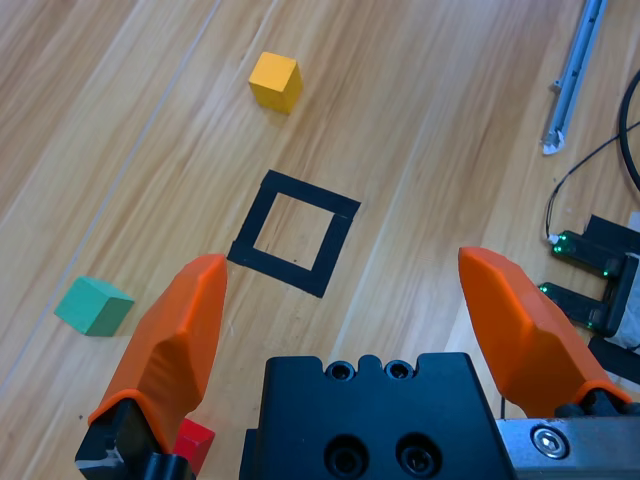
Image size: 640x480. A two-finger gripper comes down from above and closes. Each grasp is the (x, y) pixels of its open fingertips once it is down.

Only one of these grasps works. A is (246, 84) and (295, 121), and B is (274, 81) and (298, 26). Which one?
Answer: A

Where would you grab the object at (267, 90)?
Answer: [[243, 110], [316, 74]]

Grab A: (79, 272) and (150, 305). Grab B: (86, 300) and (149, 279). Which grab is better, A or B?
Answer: A

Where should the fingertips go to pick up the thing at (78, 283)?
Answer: [[95, 273], [103, 346]]

